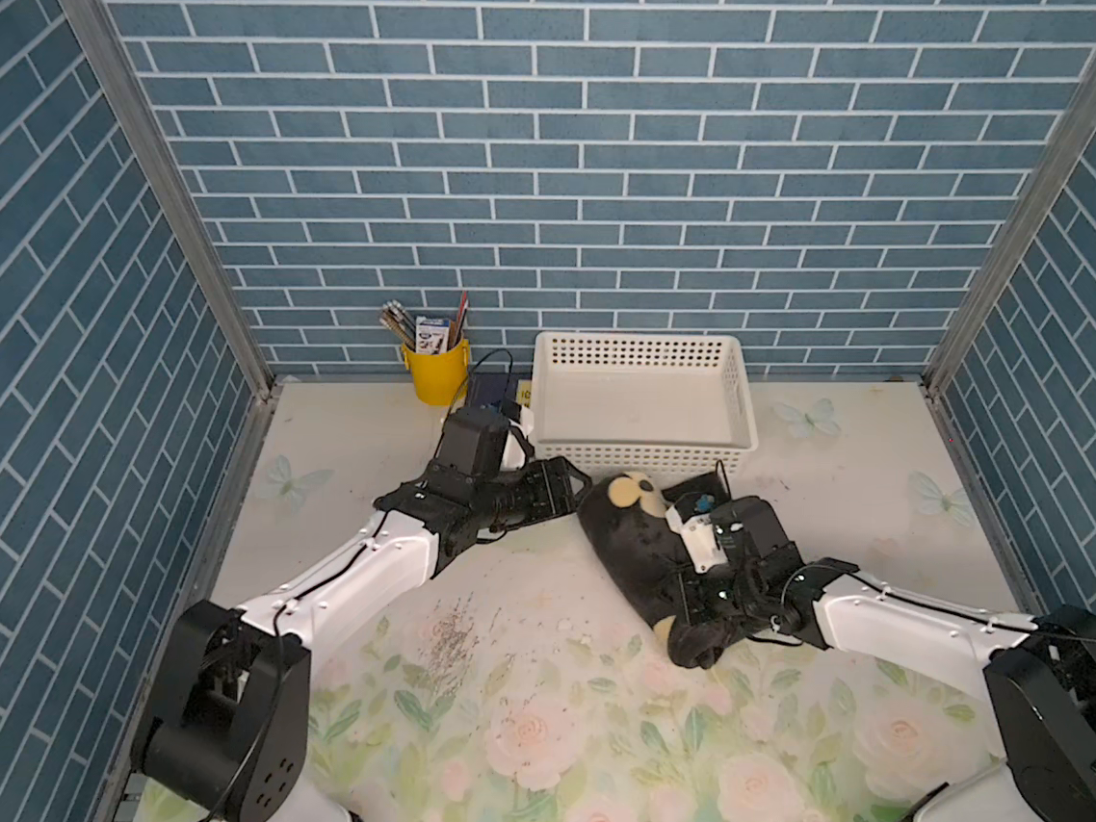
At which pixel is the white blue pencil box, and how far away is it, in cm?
(432, 334), 107.1 cm
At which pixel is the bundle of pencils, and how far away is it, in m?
(392, 315), 1.074 m
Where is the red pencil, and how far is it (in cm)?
(463, 304), 112.9 cm
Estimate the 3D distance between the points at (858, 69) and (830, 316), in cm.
39.7
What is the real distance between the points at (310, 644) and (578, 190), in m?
0.735
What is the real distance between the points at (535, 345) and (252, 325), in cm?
47.1
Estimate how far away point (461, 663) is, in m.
0.909
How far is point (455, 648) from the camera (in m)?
0.920
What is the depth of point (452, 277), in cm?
111.1
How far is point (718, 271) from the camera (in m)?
1.097
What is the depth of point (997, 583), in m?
0.997
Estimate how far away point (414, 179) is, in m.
0.978
